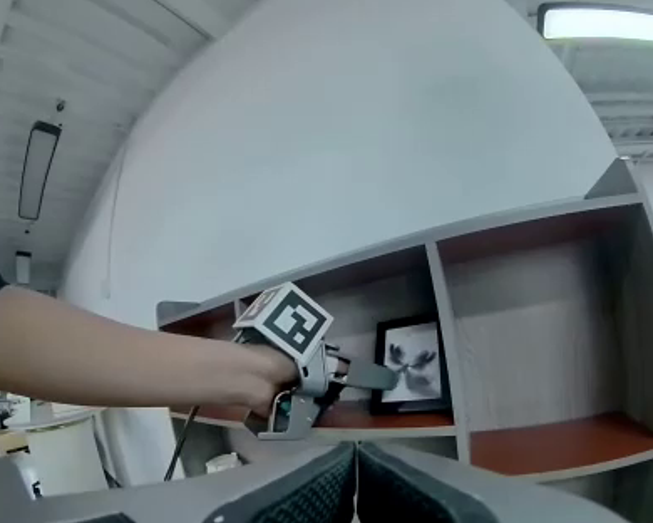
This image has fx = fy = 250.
depth difference (the spot at [384, 170] farther than the spot at [426, 379]) (mm) = 177
sensor-to-spot at [494, 414] distance (mm) = 281
depth reading for the spot at [478, 515] (mm) = 35
